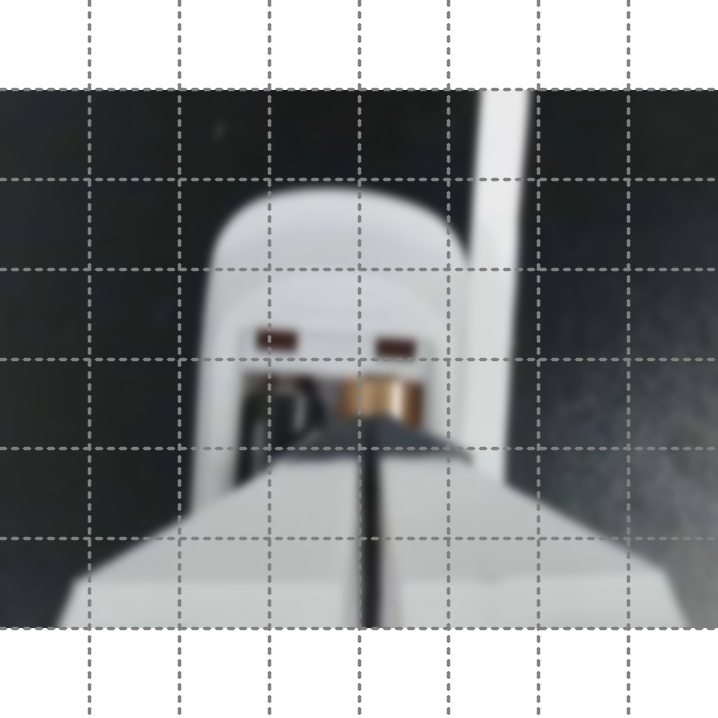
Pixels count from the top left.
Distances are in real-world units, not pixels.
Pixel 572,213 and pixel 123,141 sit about 0.09 meters from each other.
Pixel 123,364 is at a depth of 0.19 meters.
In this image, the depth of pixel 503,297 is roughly 0.19 meters.
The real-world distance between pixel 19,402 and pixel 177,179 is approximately 0.05 meters.
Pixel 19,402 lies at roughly 0.19 meters from the camera.
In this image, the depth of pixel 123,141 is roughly 0.20 meters.
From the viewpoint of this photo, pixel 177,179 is 0.20 meters away.
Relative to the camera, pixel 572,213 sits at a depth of 0.20 meters.
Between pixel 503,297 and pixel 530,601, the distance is 0.13 meters.
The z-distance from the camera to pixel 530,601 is 0.06 meters.
